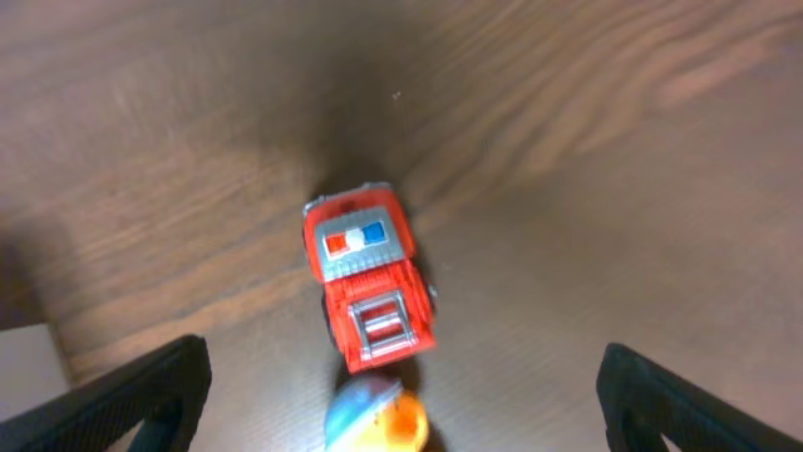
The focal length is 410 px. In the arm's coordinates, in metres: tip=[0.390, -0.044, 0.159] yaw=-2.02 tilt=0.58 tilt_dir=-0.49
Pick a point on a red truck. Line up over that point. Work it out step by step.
Red truck: pixel (358, 236)
Going straight down, the gripper lands at: (392, 327)
Gap right in the image ~ -0.018 m
Gap up in the image ~ 0.044 m
Image right, in the arm's axes = (cos(yaw), sin(yaw)) = (cos(-2.02), sin(-2.02)) = (-0.434, -0.901)
Image up, in the arm's axes = (-sin(yaw), cos(yaw)) = (0.901, -0.434)
Move = gap right * image right + gap up * image up = -0.018 * (-0.434, -0.901) + 0.044 * (0.901, -0.434) = (0.047, -0.003) m
New position = tip + move = (0.390, -0.044) + (0.047, -0.003) = (0.437, -0.047) m
Distance to move = sqrt(0.047**2 + (-0.003)**2) = 0.047 m
Already lined up (within 0.02 m)? 0.047 >= 0.02, so no
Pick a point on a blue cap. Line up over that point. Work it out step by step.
Blue cap: pixel (369, 393)
Going straight down, the gripper lands at: (392, 327)
Gap right in the image ~ -0.013 m
Gap up in the image ~ -0.037 m
Image right, in the arm's axes = (cos(yaw), sin(yaw)) = (cos(-2.02), sin(-2.02)) = (-0.434, -0.901)
Image up, in the arm's axes = (-sin(yaw), cos(yaw)) = (0.901, -0.434)
Move = gap right * image right + gap up * image up = -0.013 * (-0.434, -0.901) + (-0.037) * (0.901, -0.434) = (-0.028, 0.028) m
New position = tip + move = (0.390, -0.044) + (-0.028, 0.028) = (0.362, -0.016) m
Distance to move = sqrt((-0.028)**2 + 0.028**2) = 0.040 m
Already lined up (within 0.02 m)? 0.040 >= 0.02, so no
